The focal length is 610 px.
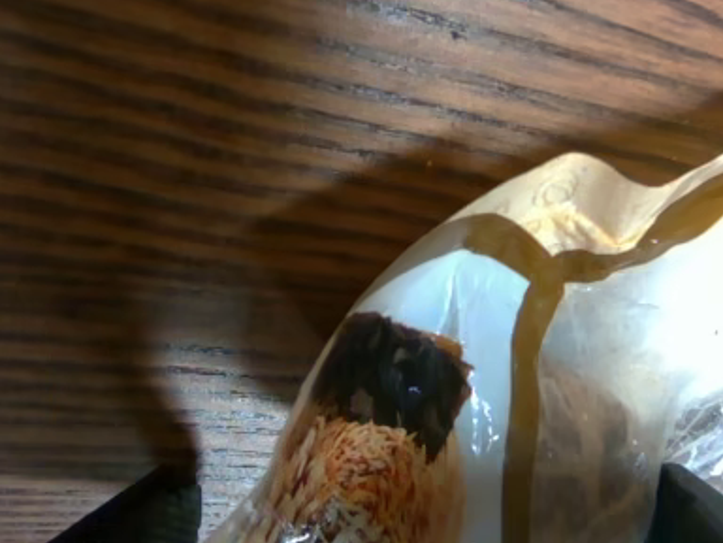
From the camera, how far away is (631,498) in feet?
0.267

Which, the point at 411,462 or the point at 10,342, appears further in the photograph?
the point at 10,342

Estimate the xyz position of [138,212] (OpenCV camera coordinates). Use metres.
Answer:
(-0.029, -0.008, 0.082)

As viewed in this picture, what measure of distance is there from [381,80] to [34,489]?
7.9 centimetres

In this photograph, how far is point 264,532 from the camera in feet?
0.210

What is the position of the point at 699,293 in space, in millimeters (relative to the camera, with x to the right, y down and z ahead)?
(48, 3, 82)

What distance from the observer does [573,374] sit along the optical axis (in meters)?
0.075

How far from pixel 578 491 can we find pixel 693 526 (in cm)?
1.4

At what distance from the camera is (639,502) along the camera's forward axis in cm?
8.1

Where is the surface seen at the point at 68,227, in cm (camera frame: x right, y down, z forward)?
(-3.7, -0.6, 8.1)

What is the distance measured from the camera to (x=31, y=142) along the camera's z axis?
77mm

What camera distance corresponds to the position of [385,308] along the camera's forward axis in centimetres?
6.8

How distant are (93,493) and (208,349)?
1.21 inches

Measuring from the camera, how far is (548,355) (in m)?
0.073

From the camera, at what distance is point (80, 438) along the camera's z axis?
0.305 ft

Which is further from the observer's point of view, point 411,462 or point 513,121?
point 513,121

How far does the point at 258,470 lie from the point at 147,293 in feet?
0.115

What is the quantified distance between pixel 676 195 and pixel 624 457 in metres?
0.037

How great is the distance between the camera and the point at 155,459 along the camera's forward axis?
96 millimetres

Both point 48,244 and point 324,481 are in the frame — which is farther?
point 48,244

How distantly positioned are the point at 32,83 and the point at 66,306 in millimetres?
29
